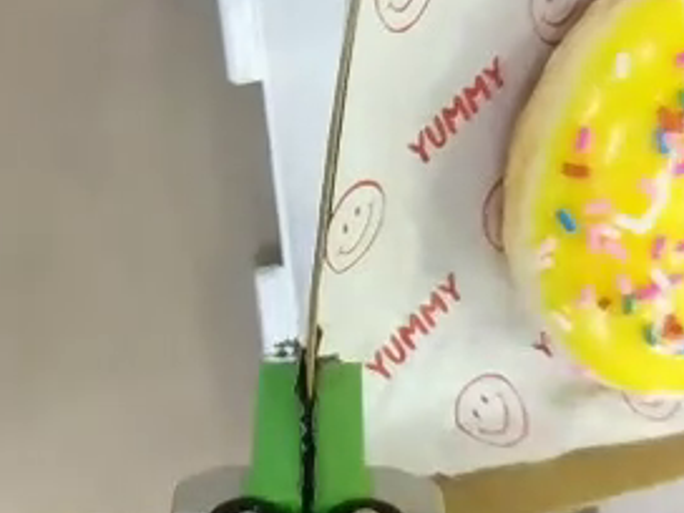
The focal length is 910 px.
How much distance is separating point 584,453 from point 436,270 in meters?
0.07

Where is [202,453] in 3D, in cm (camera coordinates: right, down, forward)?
(-8.2, 11.9, 53.5)

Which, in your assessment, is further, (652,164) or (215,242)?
(215,242)

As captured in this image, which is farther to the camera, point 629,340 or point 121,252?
point 121,252

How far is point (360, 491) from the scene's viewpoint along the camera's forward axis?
12.1cm

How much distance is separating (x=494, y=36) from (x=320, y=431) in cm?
8.1

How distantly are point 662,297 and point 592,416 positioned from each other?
46mm

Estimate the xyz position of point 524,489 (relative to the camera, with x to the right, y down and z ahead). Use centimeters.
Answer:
(4.1, 5.2, 19.6)

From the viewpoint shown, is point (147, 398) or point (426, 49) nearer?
point (426, 49)

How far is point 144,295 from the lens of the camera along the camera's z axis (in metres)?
0.48

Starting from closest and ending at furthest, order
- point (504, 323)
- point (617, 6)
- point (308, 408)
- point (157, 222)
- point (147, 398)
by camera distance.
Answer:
point (308, 408), point (617, 6), point (504, 323), point (157, 222), point (147, 398)

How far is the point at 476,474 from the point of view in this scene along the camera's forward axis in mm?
194

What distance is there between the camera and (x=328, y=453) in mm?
128

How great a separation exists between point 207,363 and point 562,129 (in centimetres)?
37.4

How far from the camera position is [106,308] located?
0.48m

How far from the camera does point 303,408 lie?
5.49 inches

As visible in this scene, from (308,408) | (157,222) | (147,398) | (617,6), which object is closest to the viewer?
(308,408)

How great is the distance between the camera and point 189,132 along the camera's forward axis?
44.2 cm

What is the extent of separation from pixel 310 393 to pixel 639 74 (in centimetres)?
8.0

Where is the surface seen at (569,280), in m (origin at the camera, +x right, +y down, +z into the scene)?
(0.042, 0.005, 0.166)

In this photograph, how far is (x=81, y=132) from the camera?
0.44 meters

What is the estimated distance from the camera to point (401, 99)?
0.537ft

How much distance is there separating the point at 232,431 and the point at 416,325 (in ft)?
1.21
